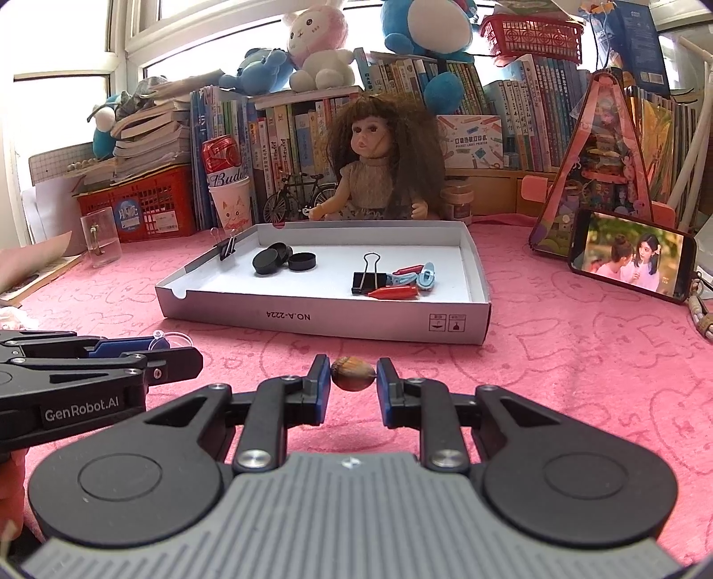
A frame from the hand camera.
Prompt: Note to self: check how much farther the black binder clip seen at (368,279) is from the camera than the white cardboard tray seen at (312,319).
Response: The black binder clip seen at (368,279) sits 2.9 inches further back.

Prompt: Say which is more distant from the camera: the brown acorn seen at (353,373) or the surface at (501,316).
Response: It's the surface at (501,316).

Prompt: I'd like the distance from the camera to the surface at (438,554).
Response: The camera is 1.3 inches from the surface at (438,554).

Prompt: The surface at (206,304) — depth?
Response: Its depth is about 10.7 inches.

